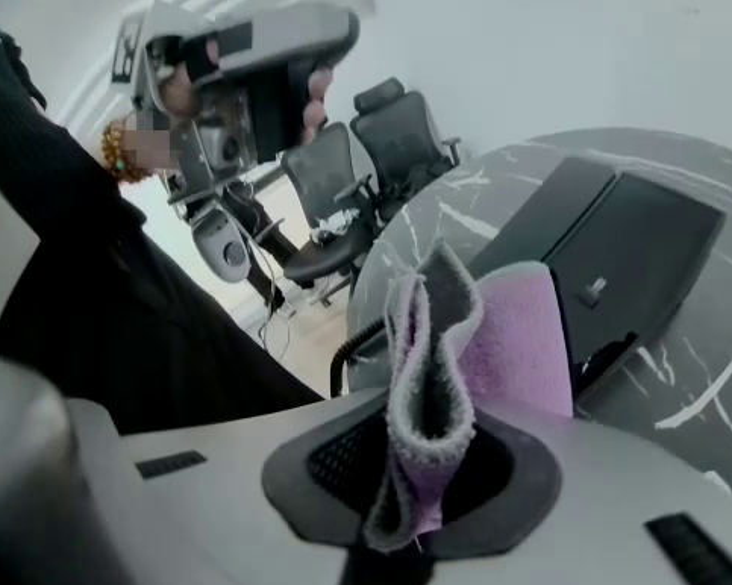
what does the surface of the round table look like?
it's dark grey with white marble-like veins running through it.

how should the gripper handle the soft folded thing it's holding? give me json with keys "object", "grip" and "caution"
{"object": "folded grey and purple cloth", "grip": "pinch the folded layers together with gentle, steady pressure", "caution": "move slowly so the loose end doesn't snag or slip out"}

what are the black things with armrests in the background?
they're office chairs.

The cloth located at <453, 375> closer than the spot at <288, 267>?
Yes

